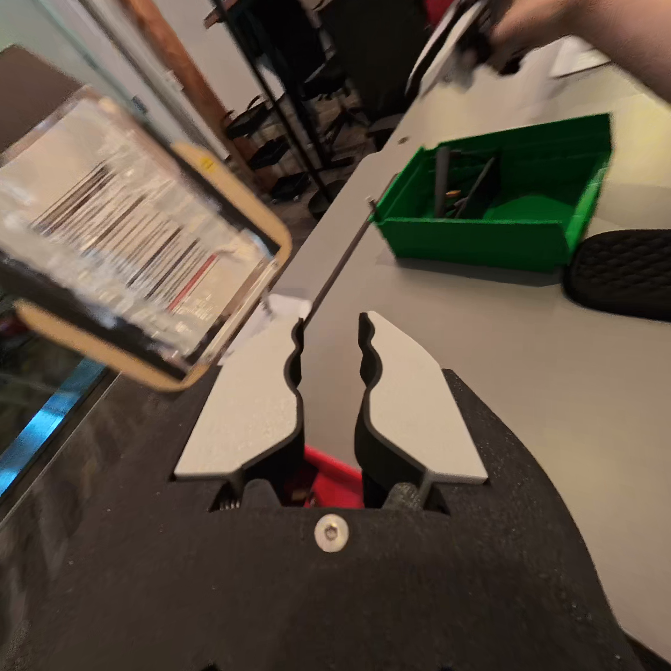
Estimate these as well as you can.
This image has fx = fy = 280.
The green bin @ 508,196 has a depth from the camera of 51.5 cm.
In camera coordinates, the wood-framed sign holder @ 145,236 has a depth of 39.7 cm.
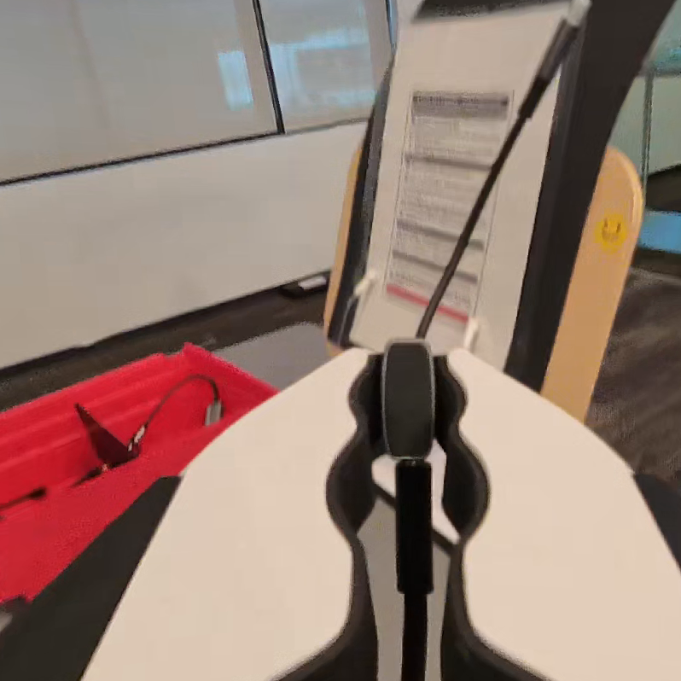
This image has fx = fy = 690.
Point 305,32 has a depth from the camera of 344.9 cm.
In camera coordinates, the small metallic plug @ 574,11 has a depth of 43.7 cm.
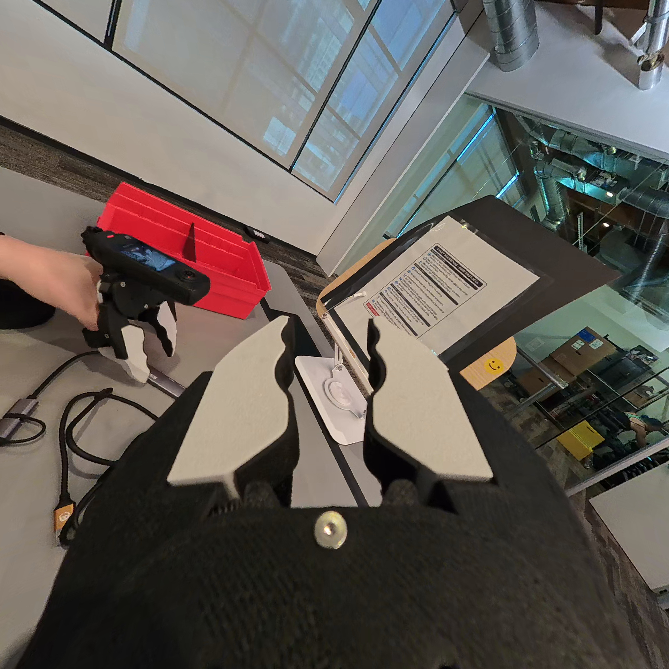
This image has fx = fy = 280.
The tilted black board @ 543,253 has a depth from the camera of 48.2 cm.
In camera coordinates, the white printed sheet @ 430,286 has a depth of 49.9 cm.
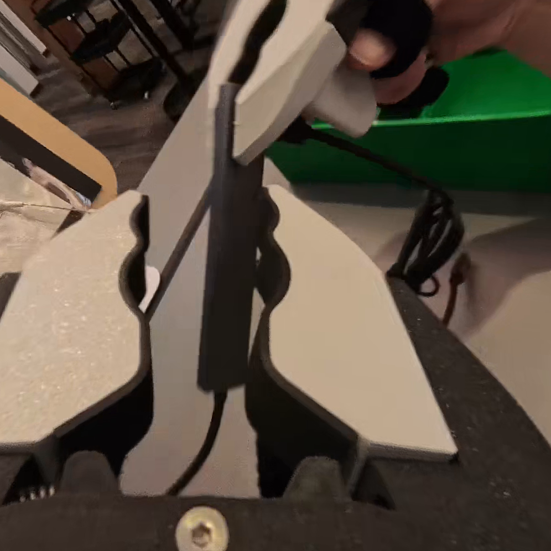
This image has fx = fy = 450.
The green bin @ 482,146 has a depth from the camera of 37.1 cm.
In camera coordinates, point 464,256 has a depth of 40.8 cm.
